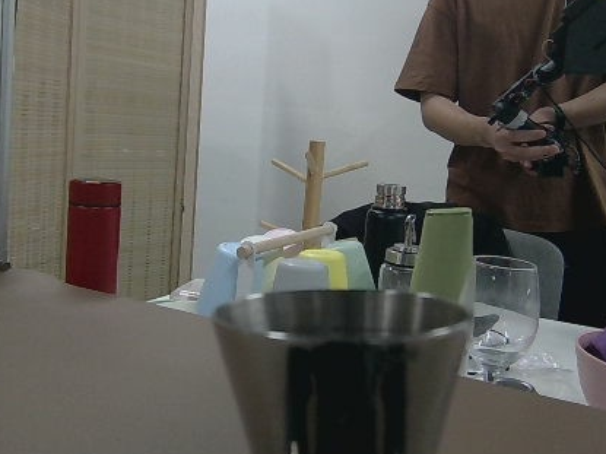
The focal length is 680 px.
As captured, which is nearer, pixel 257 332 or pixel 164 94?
pixel 257 332

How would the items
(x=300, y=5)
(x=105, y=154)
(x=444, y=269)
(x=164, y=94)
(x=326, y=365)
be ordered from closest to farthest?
(x=326, y=365) < (x=444, y=269) < (x=105, y=154) < (x=164, y=94) < (x=300, y=5)

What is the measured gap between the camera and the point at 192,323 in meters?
0.691

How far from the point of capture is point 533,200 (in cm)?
150.8

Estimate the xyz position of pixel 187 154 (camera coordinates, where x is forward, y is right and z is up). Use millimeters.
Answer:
(2045, -350, 222)

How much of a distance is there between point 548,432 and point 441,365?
0.428 m

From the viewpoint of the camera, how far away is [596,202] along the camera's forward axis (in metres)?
1.495

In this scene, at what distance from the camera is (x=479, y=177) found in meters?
1.566

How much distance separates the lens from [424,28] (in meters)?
1.567

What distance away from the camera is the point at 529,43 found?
1.464m

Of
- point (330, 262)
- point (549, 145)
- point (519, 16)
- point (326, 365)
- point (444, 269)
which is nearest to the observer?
point (326, 365)

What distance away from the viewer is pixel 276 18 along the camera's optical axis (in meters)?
2.727

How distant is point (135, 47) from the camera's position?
5.925 feet

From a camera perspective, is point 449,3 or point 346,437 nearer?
point 346,437

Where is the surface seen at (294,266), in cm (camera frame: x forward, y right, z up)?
(74.3, -1.0, -4.3)

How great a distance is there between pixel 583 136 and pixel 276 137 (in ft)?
4.895

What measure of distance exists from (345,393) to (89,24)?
1716 millimetres

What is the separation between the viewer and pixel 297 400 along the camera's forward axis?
0.126m

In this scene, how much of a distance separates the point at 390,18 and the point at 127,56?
1155 mm

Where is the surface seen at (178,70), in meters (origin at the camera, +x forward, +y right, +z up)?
(1.958, -0.362, 0.456)

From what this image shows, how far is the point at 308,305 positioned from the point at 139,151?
179.9 cm

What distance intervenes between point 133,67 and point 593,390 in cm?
145.7
